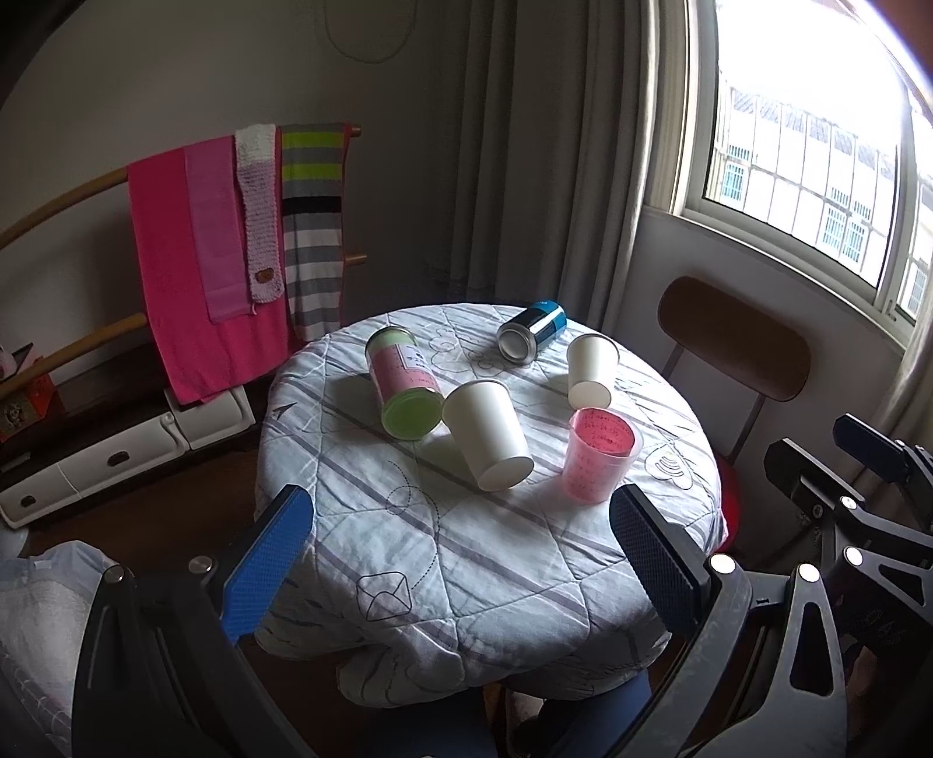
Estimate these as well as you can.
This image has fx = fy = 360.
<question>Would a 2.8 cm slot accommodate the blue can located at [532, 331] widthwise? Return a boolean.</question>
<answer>false</answer>
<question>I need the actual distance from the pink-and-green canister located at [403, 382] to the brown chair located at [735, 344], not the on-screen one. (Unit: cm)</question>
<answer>about 80.7 cm</answer>
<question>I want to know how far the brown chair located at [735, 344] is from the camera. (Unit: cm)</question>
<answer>about 67.8 cm</answer>
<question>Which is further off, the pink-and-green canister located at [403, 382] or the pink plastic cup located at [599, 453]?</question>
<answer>the pink-and-green canister</answer>
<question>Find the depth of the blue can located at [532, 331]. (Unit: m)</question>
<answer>about 0.469 m</answer>
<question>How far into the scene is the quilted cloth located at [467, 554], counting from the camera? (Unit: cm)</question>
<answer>about 26.1 cm</answer>
